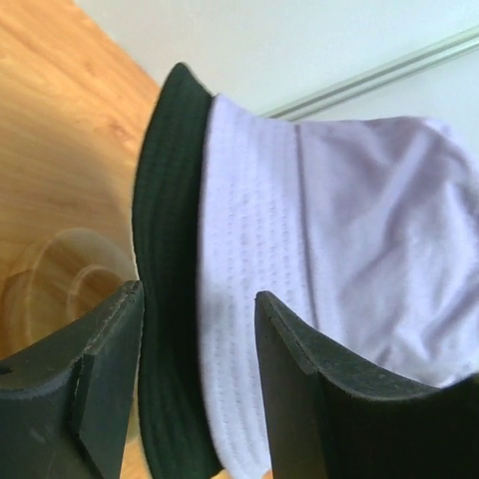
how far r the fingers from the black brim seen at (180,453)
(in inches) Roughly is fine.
Approx. 2 inches.
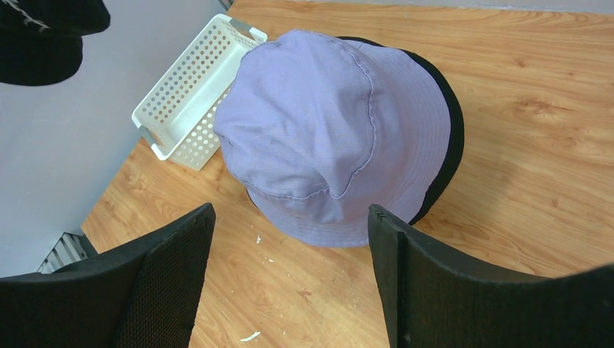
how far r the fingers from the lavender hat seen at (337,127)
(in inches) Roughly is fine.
Approx. 4 inches.
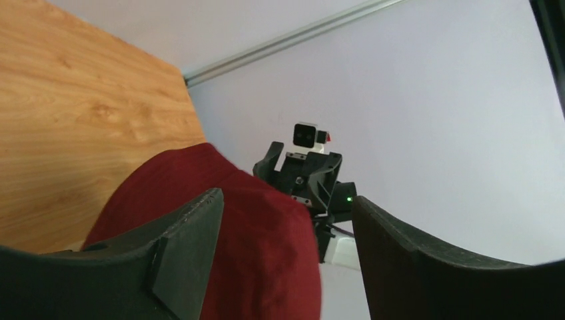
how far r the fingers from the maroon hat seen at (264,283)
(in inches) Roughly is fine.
Approx. 3 inches.
